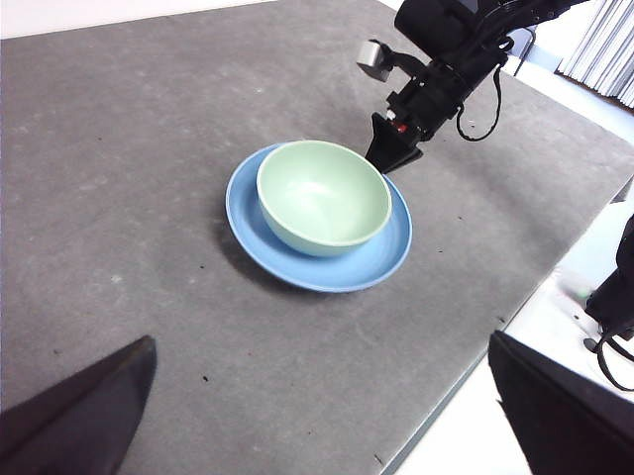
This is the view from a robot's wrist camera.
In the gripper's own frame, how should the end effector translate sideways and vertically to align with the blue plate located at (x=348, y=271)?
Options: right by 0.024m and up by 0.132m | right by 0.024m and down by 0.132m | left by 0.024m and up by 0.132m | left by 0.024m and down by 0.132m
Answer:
right by 0.024m and down by 0.132m
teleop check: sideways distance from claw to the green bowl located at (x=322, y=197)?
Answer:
left by 0.004m
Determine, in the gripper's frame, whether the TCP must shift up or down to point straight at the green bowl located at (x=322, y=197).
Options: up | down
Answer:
down
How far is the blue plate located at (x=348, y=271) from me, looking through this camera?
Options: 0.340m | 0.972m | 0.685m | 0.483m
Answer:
0.483m
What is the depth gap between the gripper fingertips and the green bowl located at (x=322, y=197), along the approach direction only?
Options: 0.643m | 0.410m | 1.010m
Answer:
0.410m
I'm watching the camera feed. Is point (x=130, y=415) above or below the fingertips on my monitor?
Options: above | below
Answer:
below
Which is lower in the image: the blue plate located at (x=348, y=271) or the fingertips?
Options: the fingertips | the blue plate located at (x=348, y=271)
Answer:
the fingertips
